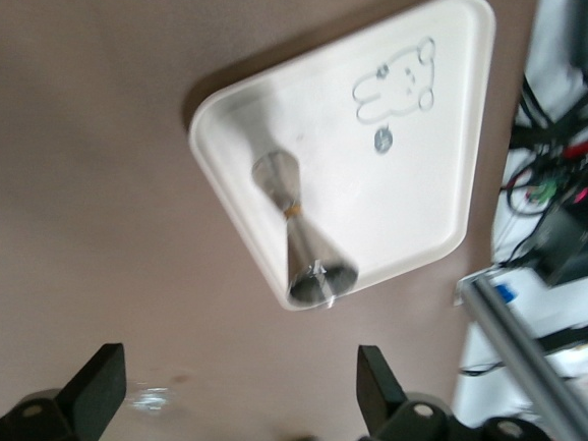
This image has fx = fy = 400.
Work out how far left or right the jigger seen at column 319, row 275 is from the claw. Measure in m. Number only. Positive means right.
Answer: 0.04
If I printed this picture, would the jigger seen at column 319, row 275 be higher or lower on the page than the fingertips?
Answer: higher
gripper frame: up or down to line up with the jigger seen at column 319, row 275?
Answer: up
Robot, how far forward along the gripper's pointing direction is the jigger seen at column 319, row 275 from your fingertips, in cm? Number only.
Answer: 8
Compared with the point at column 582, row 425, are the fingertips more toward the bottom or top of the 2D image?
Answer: top
